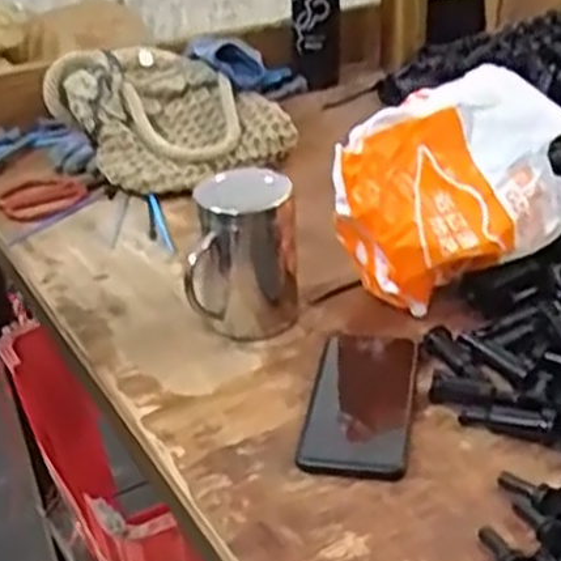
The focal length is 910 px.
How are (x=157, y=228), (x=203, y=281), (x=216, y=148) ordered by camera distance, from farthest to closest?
(x=216, y=148)
(x=157, y=228)
(x=203, y=281)

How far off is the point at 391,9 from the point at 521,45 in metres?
0.19

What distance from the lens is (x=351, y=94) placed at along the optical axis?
1.20 m

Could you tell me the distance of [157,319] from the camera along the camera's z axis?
79.2 centimetres

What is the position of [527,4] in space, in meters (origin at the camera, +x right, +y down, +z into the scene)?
(0.367, -0.407, 1.412)

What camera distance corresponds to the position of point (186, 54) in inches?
44.02

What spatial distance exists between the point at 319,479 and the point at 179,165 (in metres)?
0.47

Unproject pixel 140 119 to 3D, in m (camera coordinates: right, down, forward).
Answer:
(-0.154, -0.175, 1.022)

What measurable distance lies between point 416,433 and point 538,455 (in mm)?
83

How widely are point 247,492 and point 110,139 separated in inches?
20.31

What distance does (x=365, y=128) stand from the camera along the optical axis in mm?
703

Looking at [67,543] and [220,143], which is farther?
[67,543]

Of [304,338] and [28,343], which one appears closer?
[304,338]

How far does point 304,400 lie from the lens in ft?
2.20

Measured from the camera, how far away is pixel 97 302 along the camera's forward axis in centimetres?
80.0

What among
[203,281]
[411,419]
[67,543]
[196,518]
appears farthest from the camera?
[67,543]

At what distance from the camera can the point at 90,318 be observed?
0.78 metres

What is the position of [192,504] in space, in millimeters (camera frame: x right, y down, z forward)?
(-57, 146, 582)

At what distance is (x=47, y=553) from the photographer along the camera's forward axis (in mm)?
1410

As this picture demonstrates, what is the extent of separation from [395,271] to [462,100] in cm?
14.6

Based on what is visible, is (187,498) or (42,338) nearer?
(187,498)

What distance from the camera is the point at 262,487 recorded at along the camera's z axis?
1.957 ft

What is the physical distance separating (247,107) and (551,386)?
0.52 meters
